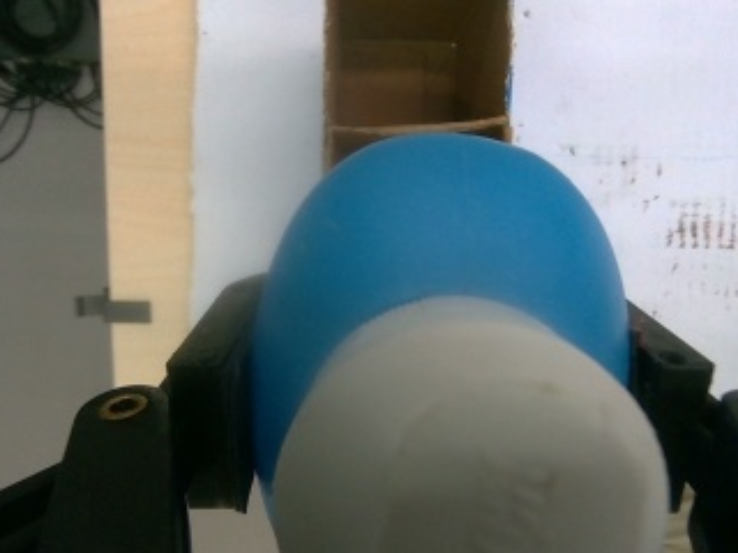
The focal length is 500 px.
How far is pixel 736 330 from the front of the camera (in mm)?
452

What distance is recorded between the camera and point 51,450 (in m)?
1.177

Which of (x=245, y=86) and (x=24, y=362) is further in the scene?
(x=24, y=362)

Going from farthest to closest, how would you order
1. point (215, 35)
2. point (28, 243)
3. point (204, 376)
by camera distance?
point (28, 243)
point (215, 35)
point (204, 376)

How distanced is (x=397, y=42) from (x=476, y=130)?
0.191 m

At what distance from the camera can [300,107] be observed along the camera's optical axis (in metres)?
0.429

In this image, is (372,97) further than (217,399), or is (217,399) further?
(372,97)

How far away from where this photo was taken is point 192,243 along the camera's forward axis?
45.6 cm

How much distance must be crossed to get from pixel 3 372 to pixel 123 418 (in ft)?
4.525

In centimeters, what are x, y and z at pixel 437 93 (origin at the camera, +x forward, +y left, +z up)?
(42.3, -5.7, 15.5)

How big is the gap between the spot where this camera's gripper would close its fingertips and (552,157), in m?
0.368

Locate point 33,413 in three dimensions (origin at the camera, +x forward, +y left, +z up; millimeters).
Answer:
(1166, 793, -324)

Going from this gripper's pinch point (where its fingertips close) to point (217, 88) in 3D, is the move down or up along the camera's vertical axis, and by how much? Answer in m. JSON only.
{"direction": "up", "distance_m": 0.169}

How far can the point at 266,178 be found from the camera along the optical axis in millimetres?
436

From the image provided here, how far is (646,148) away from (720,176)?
0.229ft

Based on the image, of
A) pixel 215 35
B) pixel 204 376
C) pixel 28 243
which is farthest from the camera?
pixel 28 243

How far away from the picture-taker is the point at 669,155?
43.2 centimetres

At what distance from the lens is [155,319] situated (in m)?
0.471

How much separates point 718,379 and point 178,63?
56.3 centimetres

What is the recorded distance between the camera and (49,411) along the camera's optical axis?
3.824 feet

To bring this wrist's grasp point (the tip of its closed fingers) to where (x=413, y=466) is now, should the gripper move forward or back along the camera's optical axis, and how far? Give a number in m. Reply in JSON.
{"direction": "back", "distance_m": 0.064}

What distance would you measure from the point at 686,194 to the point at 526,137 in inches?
5.88

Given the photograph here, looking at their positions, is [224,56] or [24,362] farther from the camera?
[24,362]

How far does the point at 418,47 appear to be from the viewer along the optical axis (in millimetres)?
418

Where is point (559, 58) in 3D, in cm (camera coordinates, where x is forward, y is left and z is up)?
(42.1, -16.0, 18.4)

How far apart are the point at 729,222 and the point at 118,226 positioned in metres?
0.548

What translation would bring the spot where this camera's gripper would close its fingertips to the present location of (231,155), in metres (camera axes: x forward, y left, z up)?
(0.320, 0.128, 0.113)
